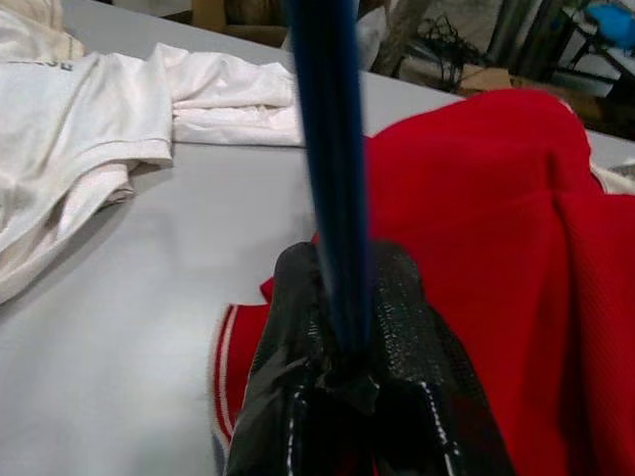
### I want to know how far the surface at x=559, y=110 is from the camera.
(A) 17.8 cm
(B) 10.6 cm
A

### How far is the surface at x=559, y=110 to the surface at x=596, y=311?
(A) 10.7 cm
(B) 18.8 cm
A

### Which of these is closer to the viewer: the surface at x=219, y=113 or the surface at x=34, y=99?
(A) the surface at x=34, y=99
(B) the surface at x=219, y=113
A

